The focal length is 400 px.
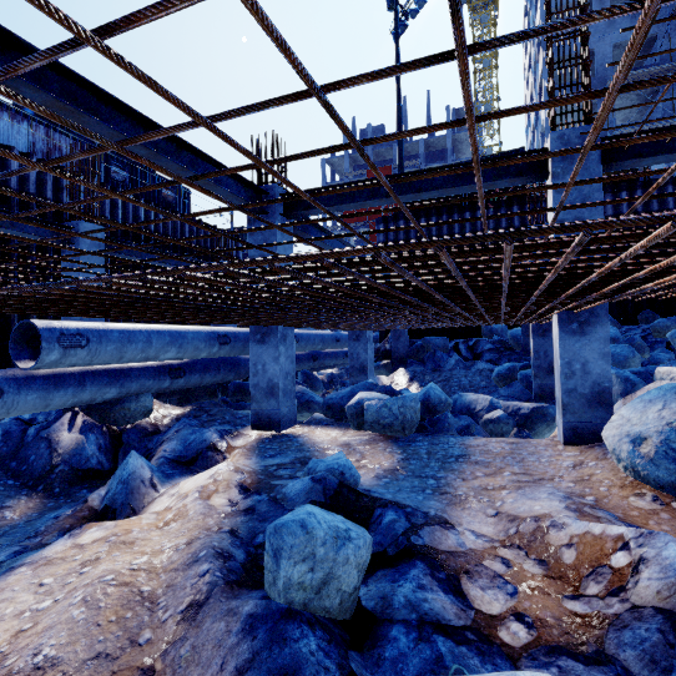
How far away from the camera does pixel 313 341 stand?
12.9m

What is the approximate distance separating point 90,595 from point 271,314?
2877mm

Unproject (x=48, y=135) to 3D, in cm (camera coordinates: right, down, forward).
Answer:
(-1099, -774, 1534)

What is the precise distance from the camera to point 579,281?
249cm

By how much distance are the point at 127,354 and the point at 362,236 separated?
5.17 metres

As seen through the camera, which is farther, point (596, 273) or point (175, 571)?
point (175, 571)

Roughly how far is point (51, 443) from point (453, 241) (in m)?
7.60

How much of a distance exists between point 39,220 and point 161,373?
13.7 feet

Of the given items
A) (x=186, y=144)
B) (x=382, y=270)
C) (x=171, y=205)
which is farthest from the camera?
(x=171, y=205)

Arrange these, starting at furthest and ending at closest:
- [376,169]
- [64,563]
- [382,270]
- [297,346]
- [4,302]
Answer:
[297,346]
[64,563]
[4,302]
[382,270]
[376,169]

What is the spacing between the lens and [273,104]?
141 cm

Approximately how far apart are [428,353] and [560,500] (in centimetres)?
1303

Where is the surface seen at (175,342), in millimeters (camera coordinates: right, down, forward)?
(-2999, 62, 7503)

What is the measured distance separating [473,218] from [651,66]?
125 feet

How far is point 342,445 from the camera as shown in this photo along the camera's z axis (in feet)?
19.1

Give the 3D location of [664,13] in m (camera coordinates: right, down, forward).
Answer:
(23.58, -23.50, 27.41)

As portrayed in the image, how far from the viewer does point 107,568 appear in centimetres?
310

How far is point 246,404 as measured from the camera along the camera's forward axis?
32.9 ft

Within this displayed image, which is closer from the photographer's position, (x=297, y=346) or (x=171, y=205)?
(x=297, y=346)

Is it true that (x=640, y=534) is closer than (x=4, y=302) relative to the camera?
Yes

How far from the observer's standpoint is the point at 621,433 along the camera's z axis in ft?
12.5

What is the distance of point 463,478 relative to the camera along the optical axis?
4308 millimetres

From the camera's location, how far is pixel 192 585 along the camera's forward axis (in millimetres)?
2689
